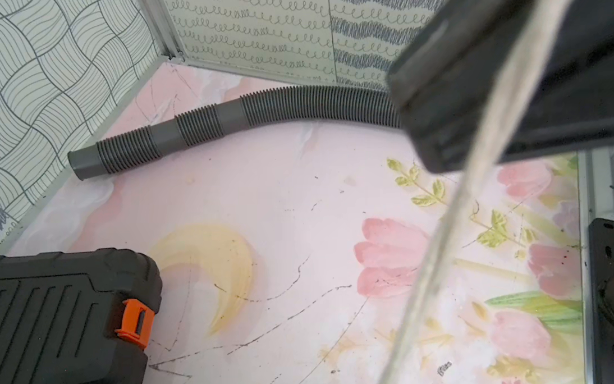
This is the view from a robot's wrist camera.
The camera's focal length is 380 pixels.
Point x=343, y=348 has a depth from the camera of 40.1 centimeters.
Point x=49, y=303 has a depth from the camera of 39.4 centimeters.
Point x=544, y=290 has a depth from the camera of 40.1 centimeters.
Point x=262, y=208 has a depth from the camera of 52.1 centimeters.
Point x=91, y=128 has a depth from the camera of 66.7 centimeters.
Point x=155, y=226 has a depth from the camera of 52.8 centimeters.
